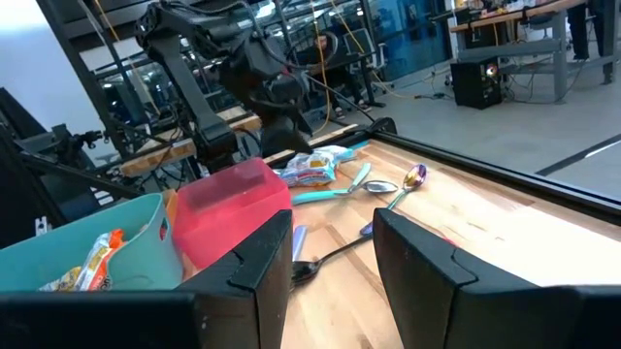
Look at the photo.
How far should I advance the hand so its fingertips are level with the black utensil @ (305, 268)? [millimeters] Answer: about 227 millimeters
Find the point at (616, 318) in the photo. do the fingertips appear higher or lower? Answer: higher
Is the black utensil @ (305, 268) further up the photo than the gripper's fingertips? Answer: no
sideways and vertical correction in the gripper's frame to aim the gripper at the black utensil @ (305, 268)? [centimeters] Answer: left 1.5 centimeters / down 19.0 centimeters
